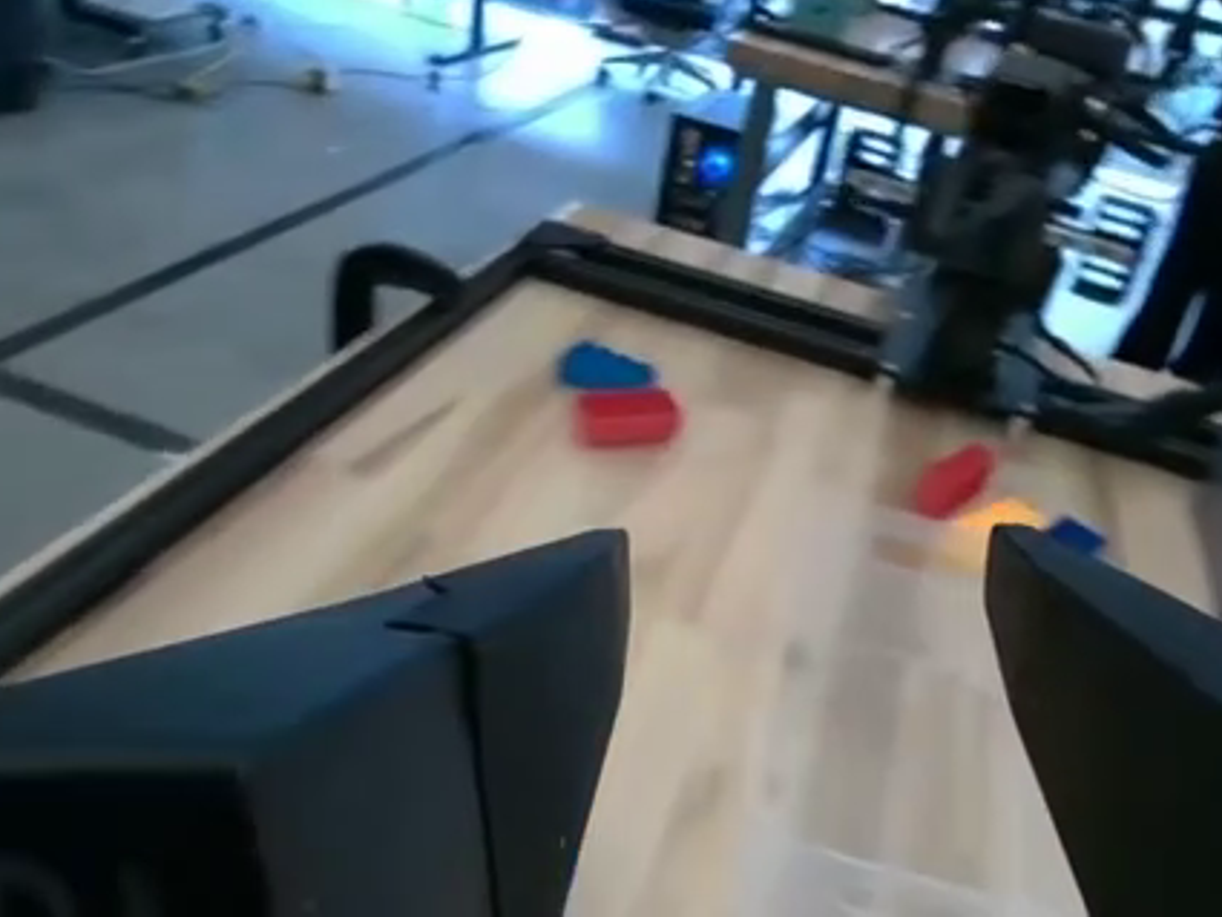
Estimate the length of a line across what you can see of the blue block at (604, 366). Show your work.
Physical size ≈ 6.4 cm
Opposite edges: (559, 366), (651, 366)
Size in pixels = 651 - 559 = 92 px
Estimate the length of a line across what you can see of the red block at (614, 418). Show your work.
Physical size ≈ 6.7 cm
Opposite edges: (575, 421), (679, 414)
Size in pixels = sqrt((679 - 575)^2 + (421 - 414)^2) = 104 px
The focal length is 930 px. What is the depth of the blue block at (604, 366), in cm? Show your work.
Depth = focal length * physical size / size in pixels = 930 * 6.4 / 92 = 64.7 cm
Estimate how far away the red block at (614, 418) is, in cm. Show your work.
Depth = focal length * physical size / size in pixels = 930 * 6.7 / 104 = 59.9 cm
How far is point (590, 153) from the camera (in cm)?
367.1
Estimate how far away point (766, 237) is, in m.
2.68
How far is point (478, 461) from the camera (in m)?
0.56
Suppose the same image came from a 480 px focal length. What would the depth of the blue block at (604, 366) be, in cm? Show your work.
Depth = focal length * physical size / size in pixels = 480 * 6.4 / 92 = 33.4 cm
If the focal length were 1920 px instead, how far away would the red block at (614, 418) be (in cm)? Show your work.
Depth = focal length * physical size / size in pixels = 1920 * 6.7 / 104 = 123.7 cm
